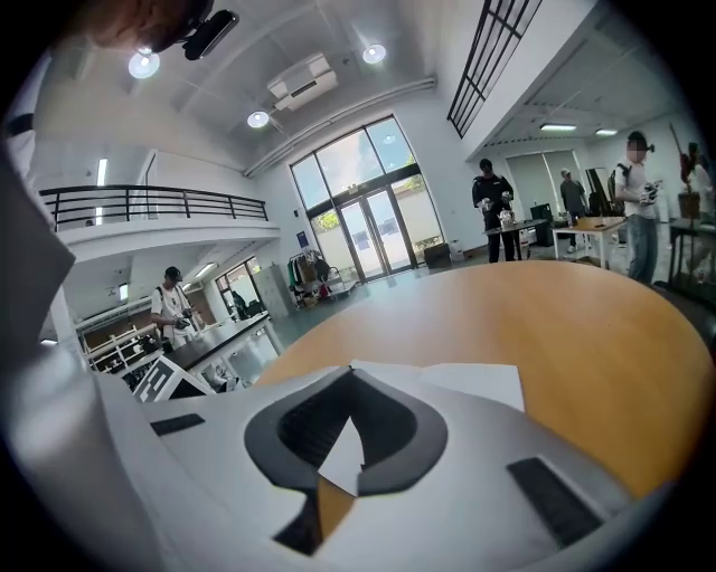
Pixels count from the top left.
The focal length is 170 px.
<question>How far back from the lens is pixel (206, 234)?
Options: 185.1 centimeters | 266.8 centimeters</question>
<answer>266.8 centimeters</answer>
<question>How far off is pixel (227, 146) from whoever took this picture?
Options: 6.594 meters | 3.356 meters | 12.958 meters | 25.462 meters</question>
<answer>3.356 meters</answer>
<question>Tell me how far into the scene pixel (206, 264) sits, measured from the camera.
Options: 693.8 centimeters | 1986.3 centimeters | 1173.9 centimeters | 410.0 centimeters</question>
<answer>410.0 centimeters</answer>
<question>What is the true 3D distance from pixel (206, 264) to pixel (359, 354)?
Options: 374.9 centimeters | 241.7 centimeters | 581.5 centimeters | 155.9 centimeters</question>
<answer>581.5 centimeters</answer>
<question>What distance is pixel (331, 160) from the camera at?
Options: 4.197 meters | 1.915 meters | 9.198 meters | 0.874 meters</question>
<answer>4.197 meters</answer>
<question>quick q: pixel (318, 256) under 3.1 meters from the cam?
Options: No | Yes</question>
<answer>No</answer>
